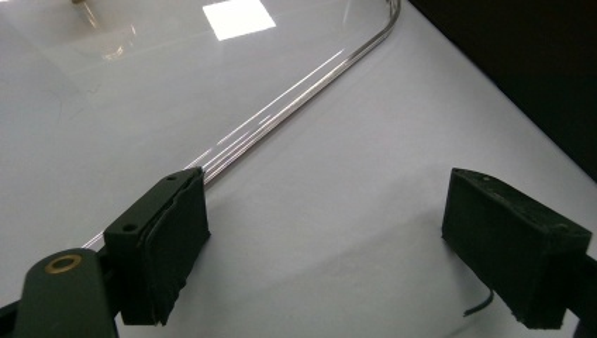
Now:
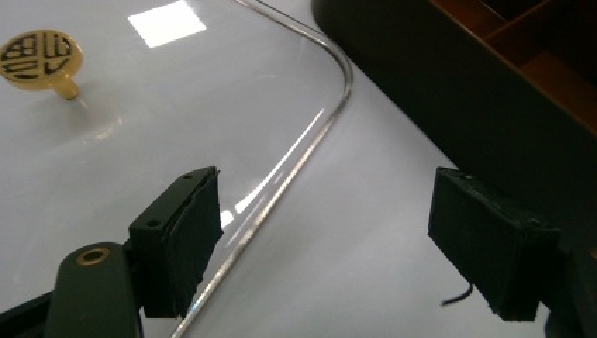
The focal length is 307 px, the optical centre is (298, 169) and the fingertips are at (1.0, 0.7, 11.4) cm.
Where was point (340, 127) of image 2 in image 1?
[374, 61]
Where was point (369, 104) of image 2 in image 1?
[417, 41]
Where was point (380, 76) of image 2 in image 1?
[436, 6]
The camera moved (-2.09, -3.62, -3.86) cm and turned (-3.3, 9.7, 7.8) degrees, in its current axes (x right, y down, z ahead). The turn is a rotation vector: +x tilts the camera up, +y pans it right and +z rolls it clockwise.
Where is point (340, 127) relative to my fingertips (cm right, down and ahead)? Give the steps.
In image 1: (374, 61)
Lens distortion: small
Corrected for the turn = (374, 61) rotated by (3.3, -9.7, -7.8) degrees = (305, 38)
Parallax in y = 38 − 127 = -89 px
Pixels from centre = 38 − 169 = -131 px
Depth = (focal length × move down − pixels from centre × move ahead) / parallax = (307 × (-3.62) − (-131) × (-3.86)) / (-89) = (-1111.34 − 505.66) / (-89) = -1617 / (-89) = 18.2 cm
Right of the camera = (x − centre x) × depth / focal length = (340 − 298) × 18.2 / 307 = 2.5 cm
Down from the camera = (y − centre y) × depth / focal length = (127 − 169) × 18.2 / 307 = -2.5 cm
From the fingertips = (right, down, depth) − fingertips = (2.5, -2.5, 18.2) − (1.0, 0.7, 11.4) = (1.5, -3.2, 6.8) cm
Is that point where the fingertips would close? no
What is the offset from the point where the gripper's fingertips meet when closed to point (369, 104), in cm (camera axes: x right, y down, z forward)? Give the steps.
In image 1: (417, 41)
Lens distortion: small
Corrected for the turn = (417, 41) rotated by (3.3, -9.7, -7.8) degrees = (344, 15)
Parallax in y = 15 − 104 = -89 px
Pixels from centre = 15 − 169 = -154 px
Depth = (focal length × move down − pixels from centre × move ahead) / parallax = (307 × (-3.62) − (-154) × (-3.86)) / (-89) = (-1111.34 − 594.44) / (-89) = -1705.78 / (-89) = 19.2 cm
Right of the camera = (x − centre x) × depth / focal length = (369 − 298) × 19.2 / 307 = 4.4 cm
Down from the camera = (y − centre y) × depth / focal length = (104 − 169) × 19.2 / 307 = -4.1 cm
From the fingertips = (right, down, depth) − fingertips = (4.4, -4.1, 19.2) − (1.0, 0.7, 11.4) = (3.4, -4.8, 7.8) cm
Is that point where the fingertips would close? no
